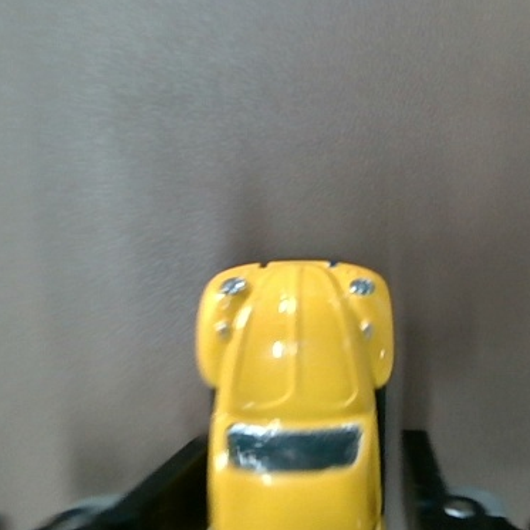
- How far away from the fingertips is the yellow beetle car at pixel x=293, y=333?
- 0.062 m from the fingertips.
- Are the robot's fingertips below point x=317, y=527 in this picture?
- No.
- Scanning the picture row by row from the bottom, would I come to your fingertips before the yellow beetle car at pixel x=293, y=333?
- Yes.
